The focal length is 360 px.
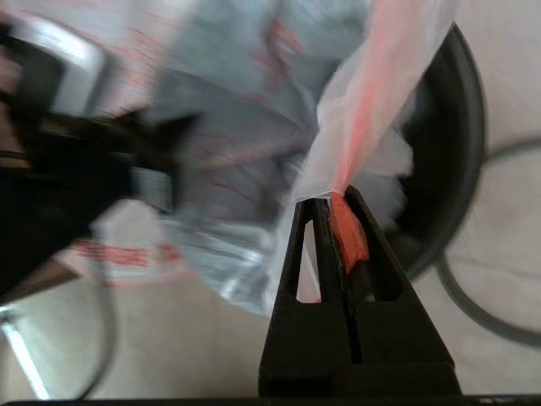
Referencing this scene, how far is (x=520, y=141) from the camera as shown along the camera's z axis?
1.311 feet

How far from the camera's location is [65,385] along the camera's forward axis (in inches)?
37.65

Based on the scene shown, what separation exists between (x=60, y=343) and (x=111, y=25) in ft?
2.523

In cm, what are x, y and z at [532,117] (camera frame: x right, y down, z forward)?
(29.8, -9.8, 39.0)

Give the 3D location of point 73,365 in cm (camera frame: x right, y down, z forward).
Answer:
(-48.0, 39.7, 92.3)

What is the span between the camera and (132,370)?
81.5cm

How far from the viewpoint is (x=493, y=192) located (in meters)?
0.424

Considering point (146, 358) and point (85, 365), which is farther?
point (85, 365)

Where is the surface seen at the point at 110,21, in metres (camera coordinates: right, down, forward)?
(-0.245, -0.278, 0.575)

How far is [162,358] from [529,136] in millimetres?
750

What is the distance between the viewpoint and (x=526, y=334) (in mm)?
429

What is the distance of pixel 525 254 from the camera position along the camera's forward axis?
0.417m

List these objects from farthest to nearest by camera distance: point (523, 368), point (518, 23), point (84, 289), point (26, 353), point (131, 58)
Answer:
point (26, 353), point (84, 289), point (131, 58), point (523, 368), point (518, 23)

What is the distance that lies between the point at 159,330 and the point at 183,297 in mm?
110

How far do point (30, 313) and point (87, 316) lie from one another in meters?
0.234

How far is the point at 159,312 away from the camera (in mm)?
748

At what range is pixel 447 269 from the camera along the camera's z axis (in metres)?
0.464

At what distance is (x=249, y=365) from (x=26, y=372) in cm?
74.8

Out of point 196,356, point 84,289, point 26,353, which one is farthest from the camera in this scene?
point 26,353

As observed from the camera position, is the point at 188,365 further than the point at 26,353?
No

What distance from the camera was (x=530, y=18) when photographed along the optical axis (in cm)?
37.5

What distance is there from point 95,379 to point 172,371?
0.262 metres
